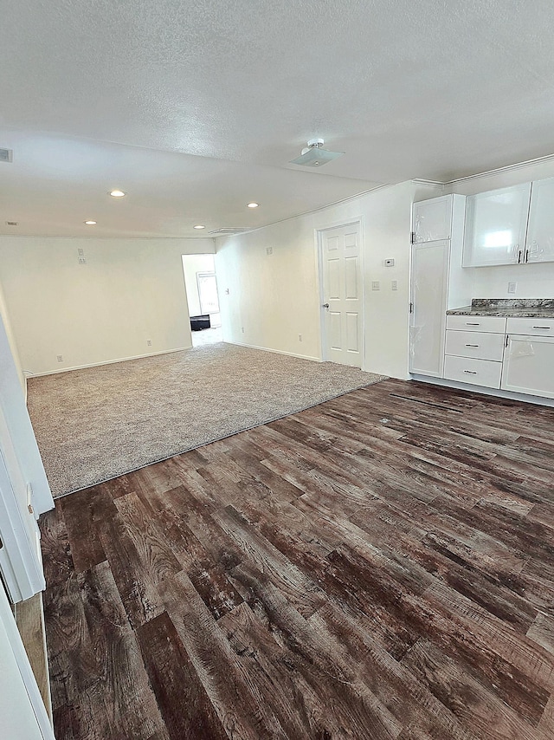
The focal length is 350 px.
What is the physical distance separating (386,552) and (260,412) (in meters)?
2.16

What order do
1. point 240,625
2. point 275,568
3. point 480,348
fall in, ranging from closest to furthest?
point 240,625
point 275,568
point 480,348

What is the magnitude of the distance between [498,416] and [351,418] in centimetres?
136

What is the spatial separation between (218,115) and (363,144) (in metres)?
1.22

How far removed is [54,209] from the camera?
4098 mm

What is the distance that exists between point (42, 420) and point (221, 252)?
16.6 ft

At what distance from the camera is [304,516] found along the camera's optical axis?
2.11 meters

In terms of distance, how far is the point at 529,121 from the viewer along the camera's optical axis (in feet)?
8.25

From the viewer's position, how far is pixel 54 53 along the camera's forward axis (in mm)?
1463

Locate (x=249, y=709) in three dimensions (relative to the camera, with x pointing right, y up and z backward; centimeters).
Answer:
(-9, -112, -117)

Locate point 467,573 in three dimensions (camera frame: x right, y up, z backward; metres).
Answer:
(0.89, -0.95, -1.66)

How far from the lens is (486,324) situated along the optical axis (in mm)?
3695

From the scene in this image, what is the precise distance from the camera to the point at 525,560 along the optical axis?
171cm

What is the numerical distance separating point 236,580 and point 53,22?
2.40 metres

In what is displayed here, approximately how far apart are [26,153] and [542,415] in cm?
474

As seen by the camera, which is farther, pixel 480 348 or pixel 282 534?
pixel 480 348

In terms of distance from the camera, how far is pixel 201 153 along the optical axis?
2.61 meters

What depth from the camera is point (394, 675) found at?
4.09 feet

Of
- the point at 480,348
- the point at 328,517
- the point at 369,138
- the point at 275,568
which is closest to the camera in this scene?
the point at 275,568

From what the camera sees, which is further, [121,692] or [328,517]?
[328,517]

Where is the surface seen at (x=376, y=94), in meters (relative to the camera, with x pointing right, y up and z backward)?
(0.55, 1.53, -1.97)

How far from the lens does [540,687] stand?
119cm
